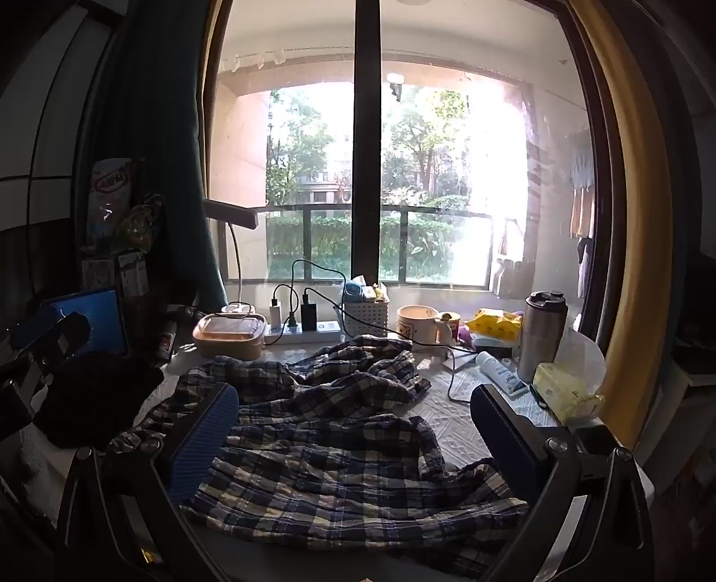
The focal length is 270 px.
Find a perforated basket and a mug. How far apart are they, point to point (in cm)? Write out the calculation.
Perforated basket: pixel (374, 314), depth ≈ 59.2 cm
Mug: pixel (416, 320), depth ≈ 59.0 cm
Gap across the image ≈ 9.3 cm
Depth gap = 59.2 - 59.0 = 0.2 cm
Distance = sqrt(gap across the image^2 + depth gap^2) = sqrt(9.3^2 + 0.2^2) = 9.3 cm
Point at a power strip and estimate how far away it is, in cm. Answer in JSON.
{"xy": [326, 332], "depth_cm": 66.7}
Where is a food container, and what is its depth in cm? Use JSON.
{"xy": [219, 334], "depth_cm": 54.4}
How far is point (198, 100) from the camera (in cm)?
42.2
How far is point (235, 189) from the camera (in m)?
0.683
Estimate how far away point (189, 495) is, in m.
0.056
